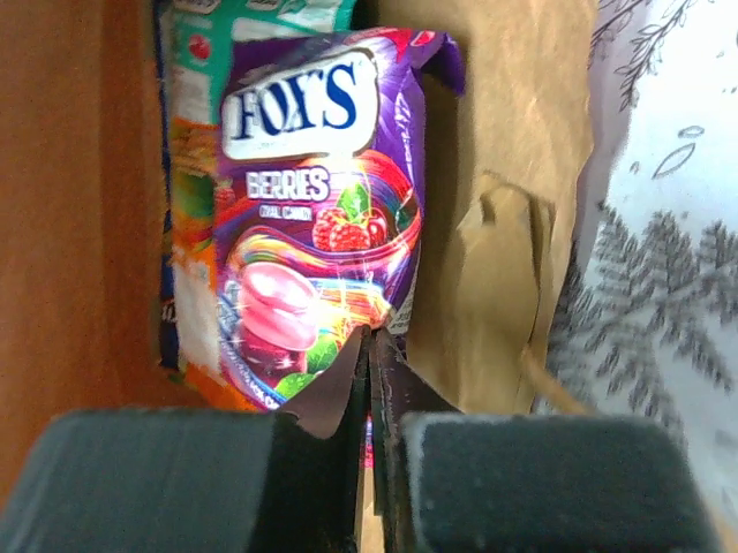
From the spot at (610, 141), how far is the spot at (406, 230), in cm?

6.1 centimeters.

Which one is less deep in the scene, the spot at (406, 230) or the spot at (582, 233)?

The spot at (582, 233).

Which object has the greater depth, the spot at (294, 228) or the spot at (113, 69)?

The spot at (113, 69).

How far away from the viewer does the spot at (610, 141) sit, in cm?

10.6 centimeters.

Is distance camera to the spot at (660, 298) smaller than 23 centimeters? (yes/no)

Yes.

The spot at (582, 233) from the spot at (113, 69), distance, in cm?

26.1 centimeters.

